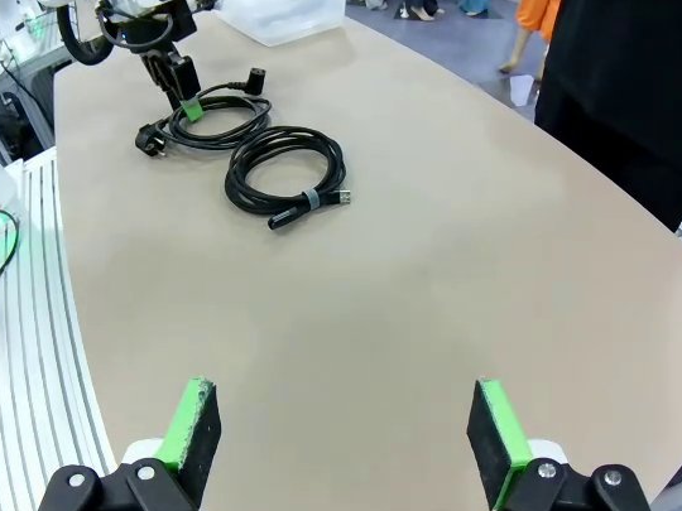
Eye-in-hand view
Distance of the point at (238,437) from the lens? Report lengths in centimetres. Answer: 32.6
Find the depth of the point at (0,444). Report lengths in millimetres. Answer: 454
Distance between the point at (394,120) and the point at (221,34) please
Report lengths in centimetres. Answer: 48.7
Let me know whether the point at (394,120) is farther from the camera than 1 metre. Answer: no
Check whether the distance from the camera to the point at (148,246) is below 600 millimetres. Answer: yes
